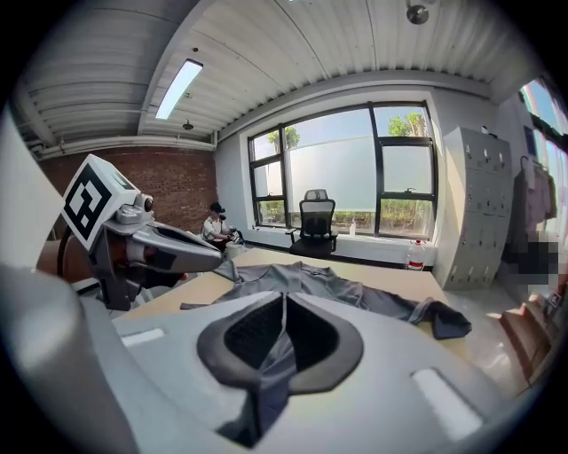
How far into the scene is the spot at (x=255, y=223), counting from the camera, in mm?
3244mm, roughly.

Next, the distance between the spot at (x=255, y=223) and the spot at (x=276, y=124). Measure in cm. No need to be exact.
The distance is about 225cm.

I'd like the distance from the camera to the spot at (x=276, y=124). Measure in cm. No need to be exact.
It's about 230cm away.

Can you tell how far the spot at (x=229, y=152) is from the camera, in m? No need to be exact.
I'd estimate 2.82m.

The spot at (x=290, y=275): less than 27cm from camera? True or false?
false

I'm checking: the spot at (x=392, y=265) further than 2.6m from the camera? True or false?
false

